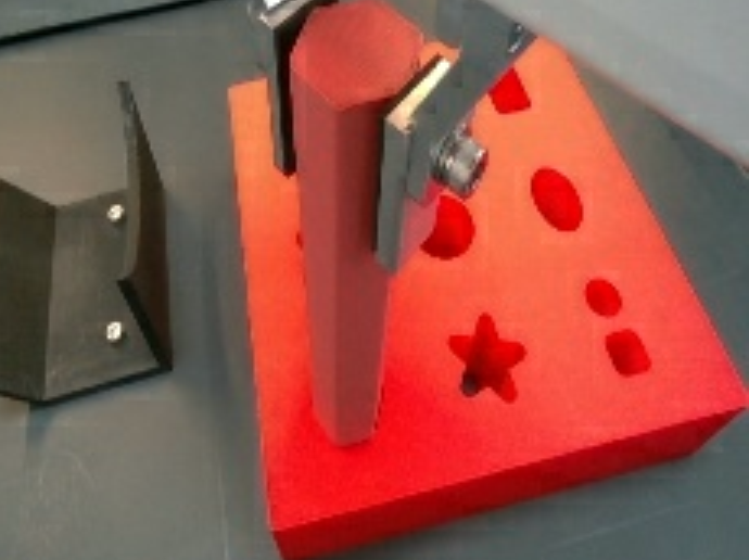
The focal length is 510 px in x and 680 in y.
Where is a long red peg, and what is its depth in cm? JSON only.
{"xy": [350, 60], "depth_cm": 11.9}
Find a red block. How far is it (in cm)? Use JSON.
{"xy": [597, 356], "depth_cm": 24.7}
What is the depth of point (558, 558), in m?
0.256
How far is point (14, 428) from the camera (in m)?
0.300
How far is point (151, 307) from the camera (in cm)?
28.5
